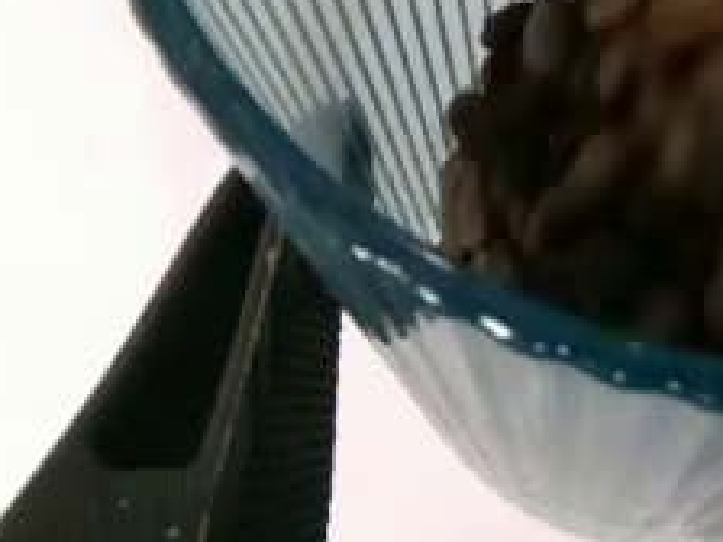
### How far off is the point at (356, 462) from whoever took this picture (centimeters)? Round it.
57 centimeters

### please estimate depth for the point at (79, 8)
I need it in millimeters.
415 millimeters

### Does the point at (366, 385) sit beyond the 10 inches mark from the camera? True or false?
true

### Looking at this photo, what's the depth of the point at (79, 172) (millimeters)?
446 millimeters

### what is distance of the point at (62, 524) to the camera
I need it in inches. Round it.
3 inches

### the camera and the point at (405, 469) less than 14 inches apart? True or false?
false

